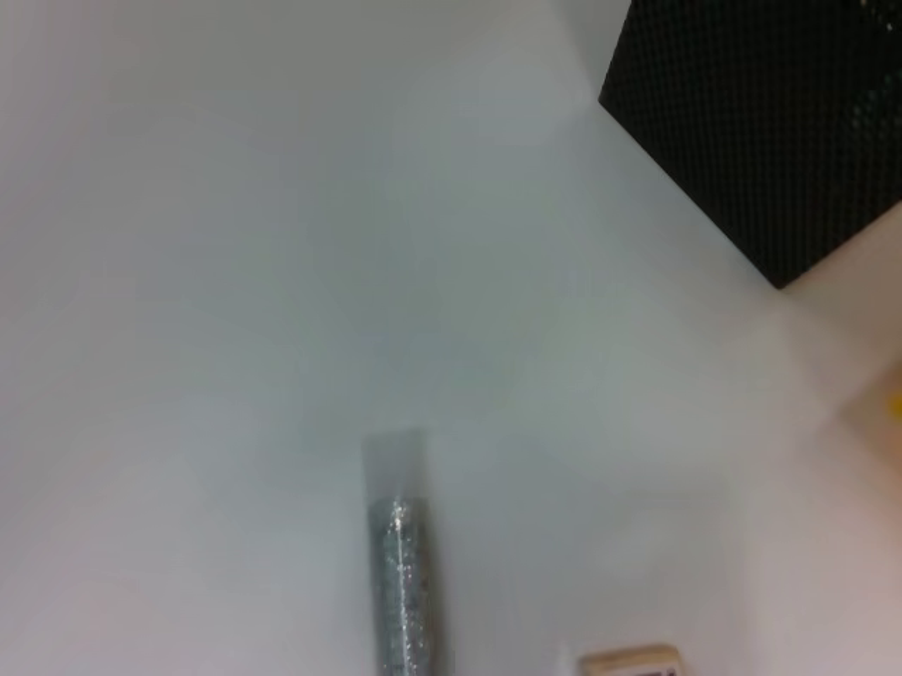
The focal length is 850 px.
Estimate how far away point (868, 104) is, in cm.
15.3
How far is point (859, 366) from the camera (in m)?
0.218
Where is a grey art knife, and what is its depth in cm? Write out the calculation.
Position in the image: (402, 565)
Edges: (371, 556), (429, 552)
Apparent size = sqrt((429 - 371)^2 + (556 - 552)^2) = 58 px
Actual size: about 1.4 cm
Distance from the camera = focal length * actual size / apparent size = 850 * 1.4 / 58 = 20.5 cm
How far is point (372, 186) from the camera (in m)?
0.228
